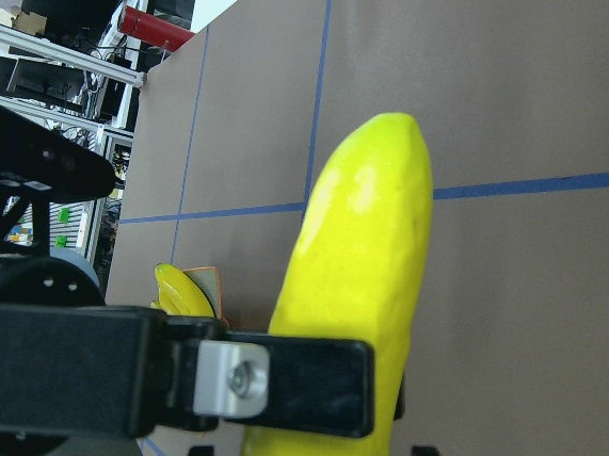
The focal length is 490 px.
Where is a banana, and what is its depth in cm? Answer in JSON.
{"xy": [356, 264], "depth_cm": 13.1}
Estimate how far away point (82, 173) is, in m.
0.230
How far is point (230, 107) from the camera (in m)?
0.847
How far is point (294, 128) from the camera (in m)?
0.665
